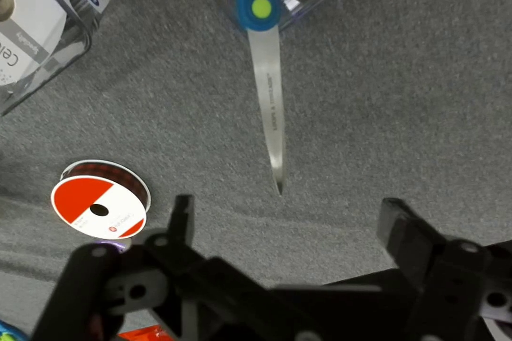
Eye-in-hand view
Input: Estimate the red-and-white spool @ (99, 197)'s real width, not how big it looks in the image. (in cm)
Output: 9 cm
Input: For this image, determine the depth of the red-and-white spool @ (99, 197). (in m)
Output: 0.36 m
